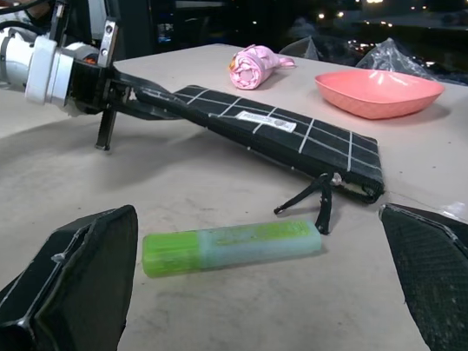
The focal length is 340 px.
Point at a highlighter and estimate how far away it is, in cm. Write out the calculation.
Pixel: (232, 244)
Endpoints: (142, 257), (319, 235)
Size in pixels = √((319 - 142)² + (257 - 235)²) = 178 px
Real size ≈ 11.3 cm
Depth = focal length × real size / size in pixels = 340 × 11.3 / 178 = 21.6 cm
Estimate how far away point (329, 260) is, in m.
0.219
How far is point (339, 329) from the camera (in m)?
0.176
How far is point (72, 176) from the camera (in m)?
0.320
